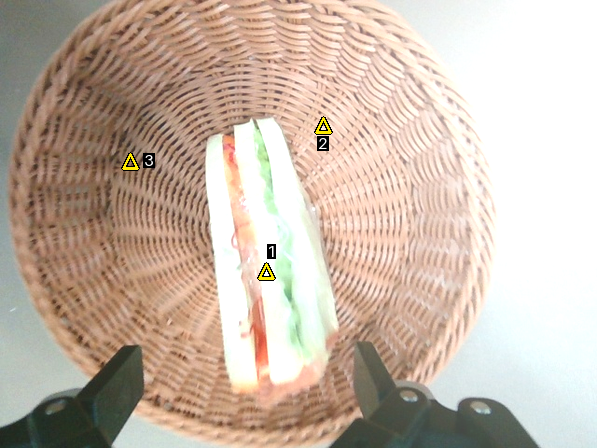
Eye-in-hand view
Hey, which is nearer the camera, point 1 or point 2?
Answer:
point 1
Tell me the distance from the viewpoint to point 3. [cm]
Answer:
24.8
